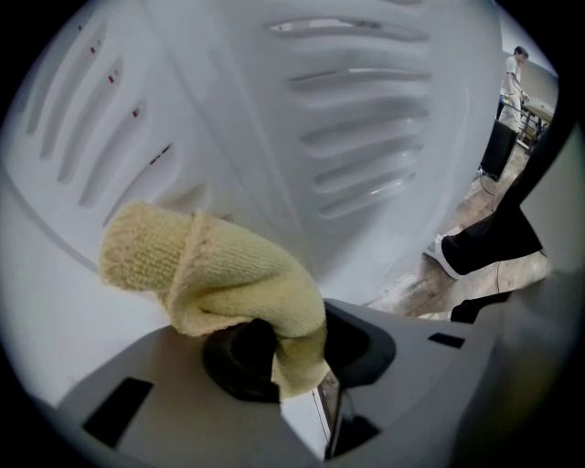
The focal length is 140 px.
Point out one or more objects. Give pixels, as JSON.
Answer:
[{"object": "white plastic water dispenser", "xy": [366, 138]}]

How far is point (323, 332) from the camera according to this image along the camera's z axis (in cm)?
7.6
